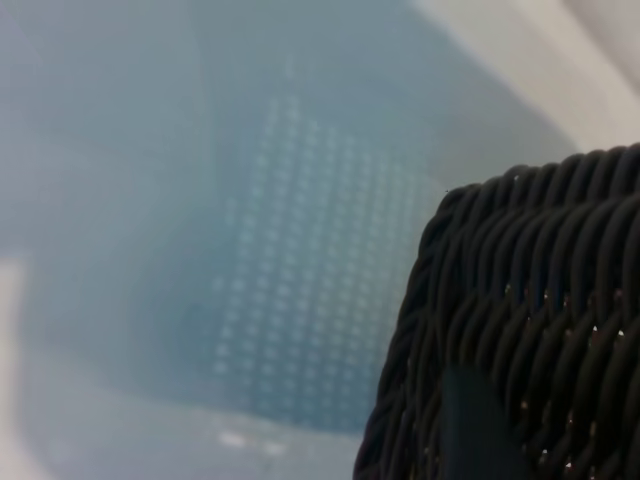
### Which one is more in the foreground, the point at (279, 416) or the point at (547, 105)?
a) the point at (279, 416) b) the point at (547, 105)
a)

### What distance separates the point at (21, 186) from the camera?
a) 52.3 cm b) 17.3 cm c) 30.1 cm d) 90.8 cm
b)

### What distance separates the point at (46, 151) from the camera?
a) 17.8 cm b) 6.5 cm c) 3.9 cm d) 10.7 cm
a)

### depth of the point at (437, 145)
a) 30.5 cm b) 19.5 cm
a)

